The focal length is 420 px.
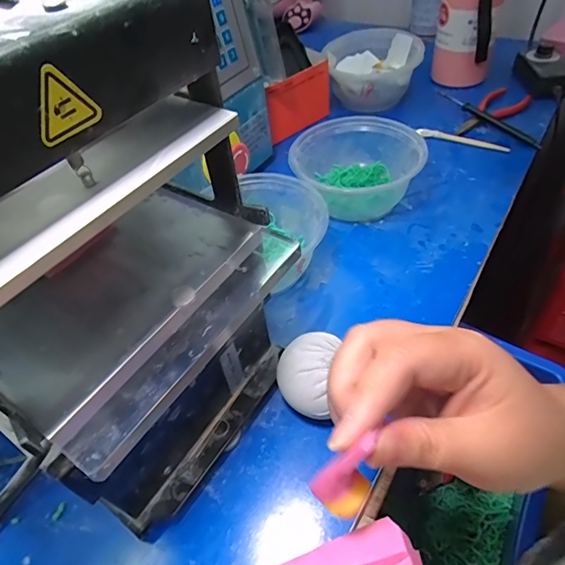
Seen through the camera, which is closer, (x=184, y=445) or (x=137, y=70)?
(x=137, y=70)

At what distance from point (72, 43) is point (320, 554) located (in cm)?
21.0

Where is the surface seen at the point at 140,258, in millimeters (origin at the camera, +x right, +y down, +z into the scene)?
(-74, -13, 220)

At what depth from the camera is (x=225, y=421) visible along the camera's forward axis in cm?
30.0

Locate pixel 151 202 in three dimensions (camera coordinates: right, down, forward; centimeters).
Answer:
(-7.8, -4.8, 25.2)

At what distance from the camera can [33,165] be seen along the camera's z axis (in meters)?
0.126

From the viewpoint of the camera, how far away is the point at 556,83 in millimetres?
548

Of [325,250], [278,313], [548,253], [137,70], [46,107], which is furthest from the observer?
[548,253]

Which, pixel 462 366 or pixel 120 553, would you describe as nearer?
pixel 462 366

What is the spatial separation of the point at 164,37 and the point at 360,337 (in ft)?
0.452

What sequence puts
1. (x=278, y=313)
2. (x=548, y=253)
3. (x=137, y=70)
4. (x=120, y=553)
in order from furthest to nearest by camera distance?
1. (x=548, y=253)
2. (x=278, y=313)
3. (x=120, y=553)
4. (x=137, y=70)

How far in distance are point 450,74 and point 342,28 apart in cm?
32.4

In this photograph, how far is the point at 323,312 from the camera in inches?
14.82

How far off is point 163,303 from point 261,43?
0.366 meters

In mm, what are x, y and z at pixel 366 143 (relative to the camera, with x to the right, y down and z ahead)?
(96, -159, 484)

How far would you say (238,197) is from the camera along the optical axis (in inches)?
8.84

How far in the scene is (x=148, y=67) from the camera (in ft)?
0.477

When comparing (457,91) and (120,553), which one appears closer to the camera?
(120,553)

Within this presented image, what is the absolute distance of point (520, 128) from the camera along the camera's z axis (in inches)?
20.16

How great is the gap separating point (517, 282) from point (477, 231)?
2.152 feet

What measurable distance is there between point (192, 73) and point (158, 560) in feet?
0.902

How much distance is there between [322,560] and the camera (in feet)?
0.587

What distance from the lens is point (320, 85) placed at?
55.3cm
